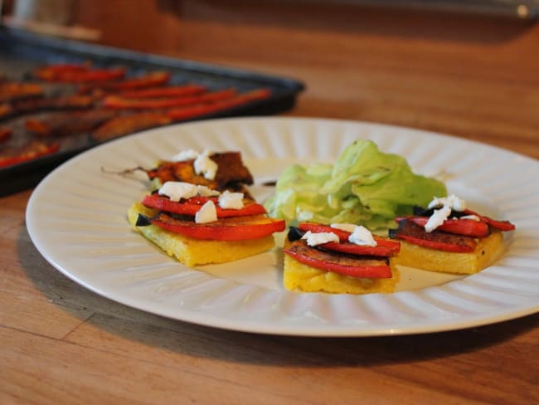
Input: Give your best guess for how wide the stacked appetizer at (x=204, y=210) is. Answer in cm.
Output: Roughly 6.8 cm
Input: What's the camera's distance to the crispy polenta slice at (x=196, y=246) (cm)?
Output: Roughly 50.8 cm
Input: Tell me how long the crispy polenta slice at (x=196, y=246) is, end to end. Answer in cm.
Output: Roughly 6.9 cm
